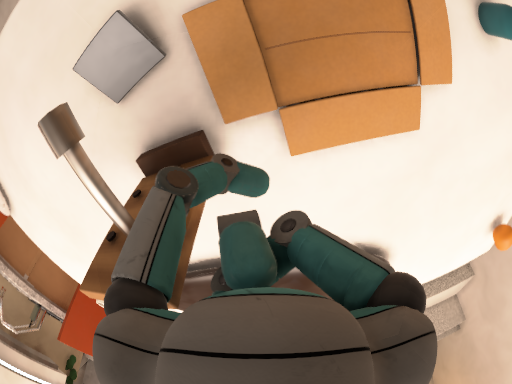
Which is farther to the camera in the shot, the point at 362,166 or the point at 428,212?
the point at 428,212

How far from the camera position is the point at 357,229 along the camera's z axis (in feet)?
1.149

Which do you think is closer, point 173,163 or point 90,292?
point 90,292

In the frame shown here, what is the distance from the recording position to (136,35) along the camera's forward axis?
0.483 ft

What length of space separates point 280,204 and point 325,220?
8.6 cm

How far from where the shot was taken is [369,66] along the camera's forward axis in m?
0.175

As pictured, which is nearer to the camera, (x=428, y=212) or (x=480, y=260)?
(x=428, y=212)

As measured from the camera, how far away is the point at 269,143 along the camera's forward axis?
252 mm

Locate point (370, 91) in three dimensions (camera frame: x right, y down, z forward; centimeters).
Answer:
(12.4, -10.9, 18.8)

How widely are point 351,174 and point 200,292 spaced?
39.3 cm

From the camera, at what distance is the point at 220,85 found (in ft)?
0.630

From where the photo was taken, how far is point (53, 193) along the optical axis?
1.033 ft

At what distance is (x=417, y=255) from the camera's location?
0.423 metres

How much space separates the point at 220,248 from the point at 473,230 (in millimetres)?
721

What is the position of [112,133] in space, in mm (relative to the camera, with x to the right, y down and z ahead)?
(-201, -82, 240)

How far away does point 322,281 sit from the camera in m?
0.073

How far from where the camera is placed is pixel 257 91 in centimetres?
19.6

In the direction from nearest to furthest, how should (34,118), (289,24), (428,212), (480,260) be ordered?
(289,24), (34,118), (428,212), (480,260)

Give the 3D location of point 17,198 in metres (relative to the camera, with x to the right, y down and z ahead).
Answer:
(-0.713, 0.019, 0.335)

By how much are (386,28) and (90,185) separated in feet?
1.011

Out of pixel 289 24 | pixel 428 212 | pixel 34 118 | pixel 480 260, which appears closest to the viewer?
pixel 289 24
